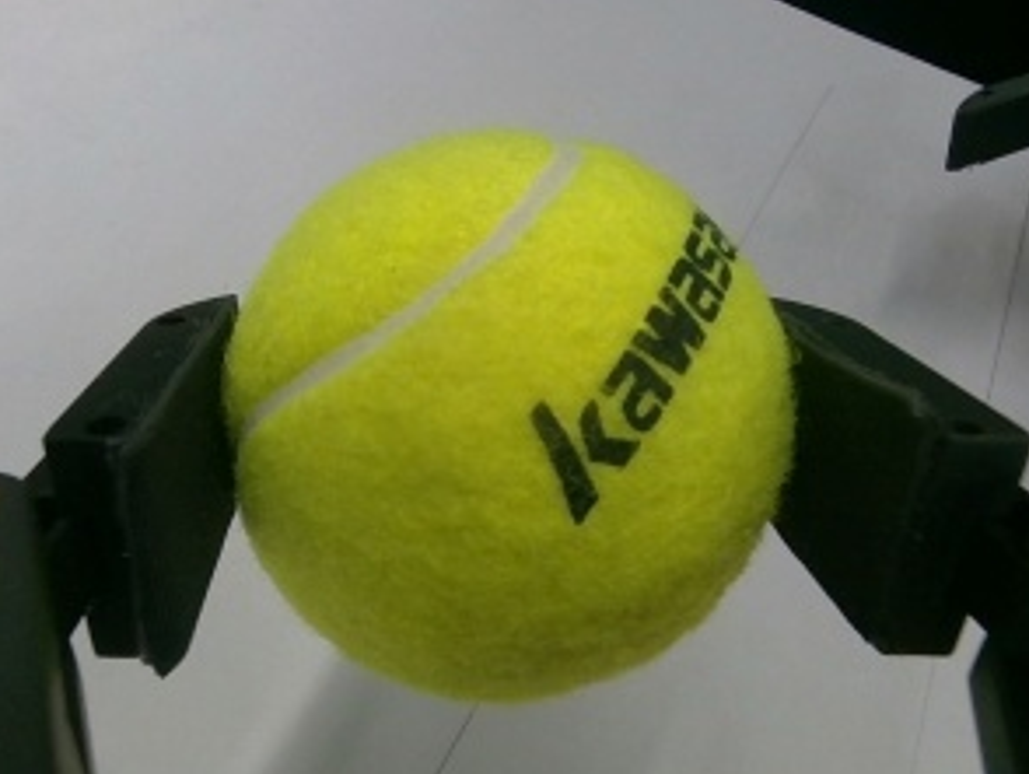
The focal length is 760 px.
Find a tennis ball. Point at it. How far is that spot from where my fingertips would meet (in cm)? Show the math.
Where the fingertips would meet: at (477, 384), depth ≈ 10.8 cm
Tennis ball: at (509, 379), depth ≈ 7.4 cm
Ahead = object depth − fingertip depth = 7.4 − 10.8 = -3.4 cm
Right of the fingertips ≈ 0.2 cm
Down from the fingertips ≈ 0.1 cm
Total distance = √(ahead² + right² + down²) = √((-3.4)² + 0.2² + 0.1²) = 3.4 cm
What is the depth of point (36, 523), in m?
0.073
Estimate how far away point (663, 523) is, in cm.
7.8
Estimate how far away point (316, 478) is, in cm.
8.1
